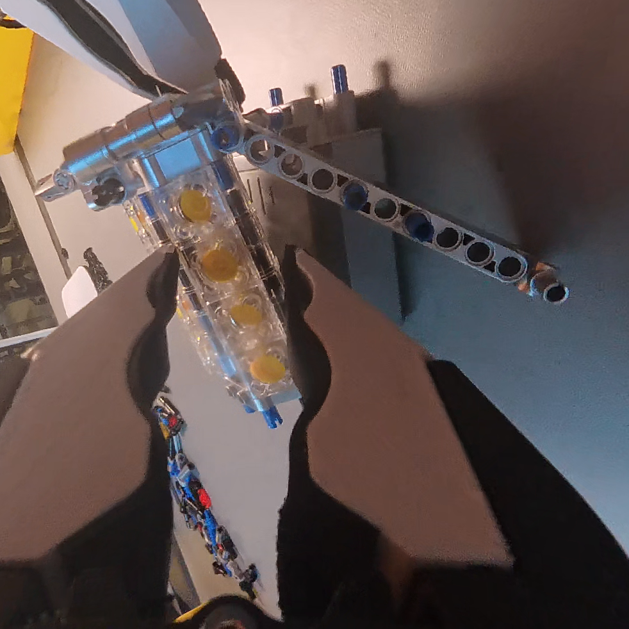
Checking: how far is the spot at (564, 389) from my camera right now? 15.0 cm
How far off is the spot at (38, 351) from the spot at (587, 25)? 13.0 cm
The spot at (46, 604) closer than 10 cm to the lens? Yes
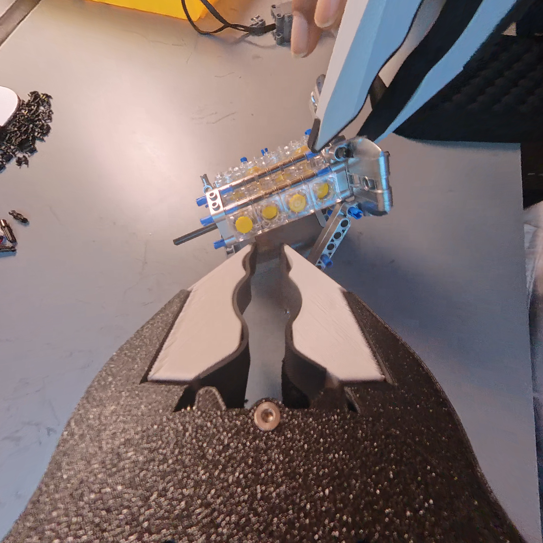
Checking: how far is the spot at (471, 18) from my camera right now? 9.5 cm
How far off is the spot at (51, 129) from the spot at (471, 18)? 33.9 cm
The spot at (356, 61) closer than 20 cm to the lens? Yes
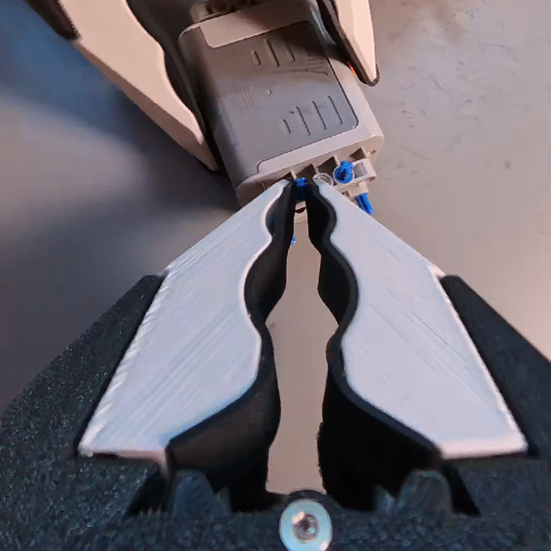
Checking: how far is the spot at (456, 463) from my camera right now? 6.4 cm
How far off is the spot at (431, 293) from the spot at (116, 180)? 14.0 cm
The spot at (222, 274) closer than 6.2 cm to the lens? No
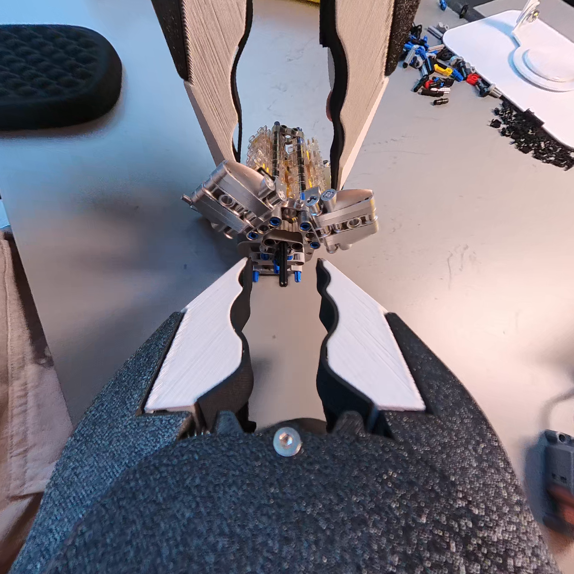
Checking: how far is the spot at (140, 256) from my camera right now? 19.1 cm
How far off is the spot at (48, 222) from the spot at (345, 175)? 23.6 cm
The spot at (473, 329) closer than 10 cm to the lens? No
